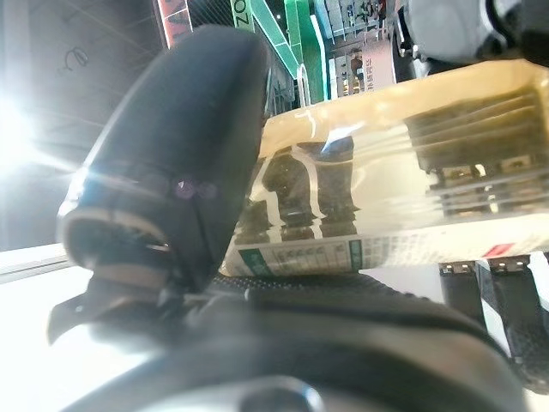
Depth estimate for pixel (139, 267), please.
0.047 m
